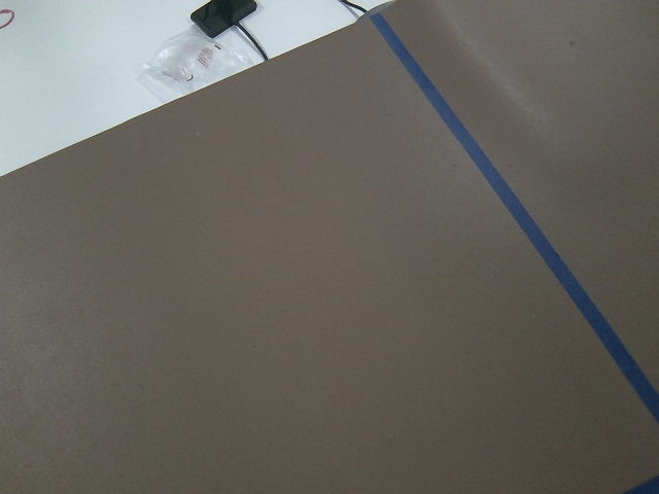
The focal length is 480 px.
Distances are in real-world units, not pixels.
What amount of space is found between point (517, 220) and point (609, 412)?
130 mm

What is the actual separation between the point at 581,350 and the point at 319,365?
160 mm

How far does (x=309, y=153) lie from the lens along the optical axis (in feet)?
1.23

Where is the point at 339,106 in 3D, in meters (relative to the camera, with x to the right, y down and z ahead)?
(0.008, -0.116, 0.390)

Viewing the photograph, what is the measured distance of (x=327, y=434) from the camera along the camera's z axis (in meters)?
0.29

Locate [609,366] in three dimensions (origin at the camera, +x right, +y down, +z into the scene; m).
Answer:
(0.166, 0.070, 0.282)

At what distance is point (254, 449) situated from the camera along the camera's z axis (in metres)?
0.29

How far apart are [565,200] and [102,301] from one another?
33.7 cm

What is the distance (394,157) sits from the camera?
0.36 metres

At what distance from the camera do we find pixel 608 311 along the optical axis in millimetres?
295

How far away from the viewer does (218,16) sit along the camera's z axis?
0.59 metres

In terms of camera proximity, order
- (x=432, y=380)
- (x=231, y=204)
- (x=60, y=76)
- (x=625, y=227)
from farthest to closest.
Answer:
(x=60, y=76) > (x=231, y=204) > (x=625, y=227) > (x=432, y=380)

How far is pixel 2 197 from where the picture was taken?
40.1cm

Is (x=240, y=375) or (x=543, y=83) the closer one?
(x=240, y=375)

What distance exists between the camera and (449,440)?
0.915 ft

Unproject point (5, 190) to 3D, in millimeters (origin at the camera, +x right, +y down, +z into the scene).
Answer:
(-274, -49, 403)

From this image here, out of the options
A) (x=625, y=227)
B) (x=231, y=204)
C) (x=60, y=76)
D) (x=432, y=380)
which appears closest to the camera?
(x=432, y=380)

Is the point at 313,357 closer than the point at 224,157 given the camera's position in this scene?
Yes

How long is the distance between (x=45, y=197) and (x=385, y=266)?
0.29 m

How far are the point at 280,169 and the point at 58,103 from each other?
37.8 centimetres

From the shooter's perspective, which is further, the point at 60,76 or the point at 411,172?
the point at 60,76

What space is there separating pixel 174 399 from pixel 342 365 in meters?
0.11

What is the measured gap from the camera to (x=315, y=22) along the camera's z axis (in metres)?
0.59
